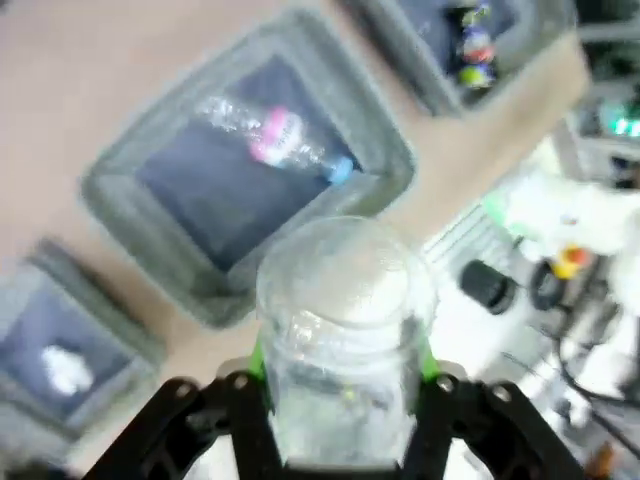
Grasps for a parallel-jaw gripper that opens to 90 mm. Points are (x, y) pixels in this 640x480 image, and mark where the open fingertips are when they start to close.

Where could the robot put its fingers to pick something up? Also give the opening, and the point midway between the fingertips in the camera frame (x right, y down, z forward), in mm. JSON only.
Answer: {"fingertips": [[265, 173], [297, 107]], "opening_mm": 76, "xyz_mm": [-44, -110, 363]}

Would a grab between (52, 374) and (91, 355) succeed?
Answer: Yes

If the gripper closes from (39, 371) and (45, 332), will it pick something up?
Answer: No

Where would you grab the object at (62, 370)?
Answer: [[42, 345], [97, 378]]

